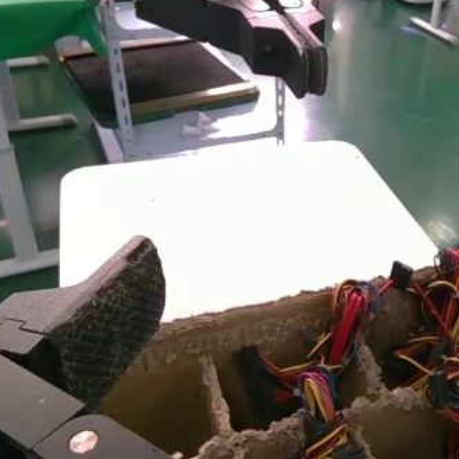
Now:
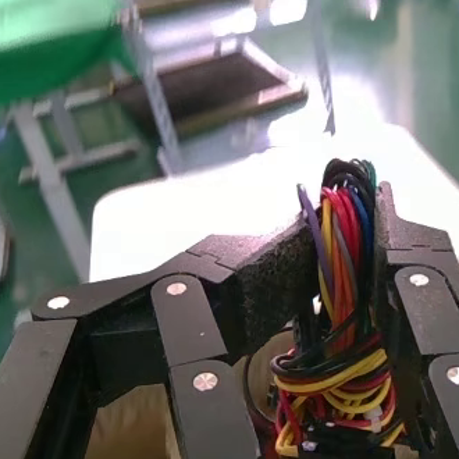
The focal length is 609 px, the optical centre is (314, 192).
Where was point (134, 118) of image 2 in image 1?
[82, 91]
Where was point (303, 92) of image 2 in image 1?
[255, 90]
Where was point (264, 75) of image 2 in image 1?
[220, 68]
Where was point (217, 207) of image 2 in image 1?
[182, 193]
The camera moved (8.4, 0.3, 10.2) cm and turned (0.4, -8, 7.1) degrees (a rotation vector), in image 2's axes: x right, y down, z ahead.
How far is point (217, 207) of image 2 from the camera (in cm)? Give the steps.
Same point in image 1: (182, 193)
Lens distortion: small
Corrected for the turn = (182, 193) rotated by (-0.4, 8, -7.1) degrees = (270, 208)
Shift in x = 270 - 217 = 53 px
Pixels from centre = 270 - 314 = -44 px
Depth = (focal length · move right - pixels from centre · move ahead) / shift = (609 · 8.4 - (-44) · 10.2) / 53 = (5115.6 - (-448.8)) / 53 = 5564.4 / 53 = 105.0 cm
